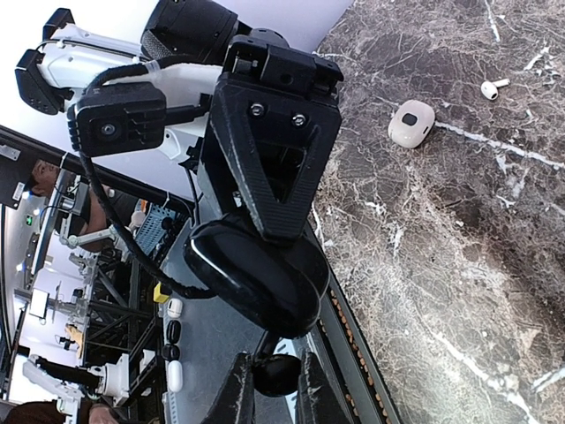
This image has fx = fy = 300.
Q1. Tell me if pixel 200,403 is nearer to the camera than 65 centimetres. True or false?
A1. True.

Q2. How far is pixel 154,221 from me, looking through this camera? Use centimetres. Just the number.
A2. 83.4

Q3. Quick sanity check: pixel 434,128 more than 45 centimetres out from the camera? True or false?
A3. False.

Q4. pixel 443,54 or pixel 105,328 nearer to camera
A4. pixel 443,54

